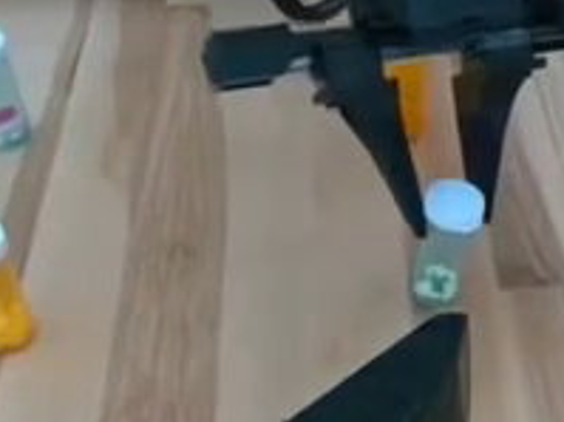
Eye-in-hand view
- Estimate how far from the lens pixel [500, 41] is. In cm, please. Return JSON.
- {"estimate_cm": 38.0}
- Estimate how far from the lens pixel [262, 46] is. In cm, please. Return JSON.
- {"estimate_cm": 37.3}
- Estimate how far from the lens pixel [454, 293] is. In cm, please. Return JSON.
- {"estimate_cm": 44.0}
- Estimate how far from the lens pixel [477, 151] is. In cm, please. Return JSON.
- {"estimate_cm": 40.6}
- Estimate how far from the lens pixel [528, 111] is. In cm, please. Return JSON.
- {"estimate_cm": 53.8}
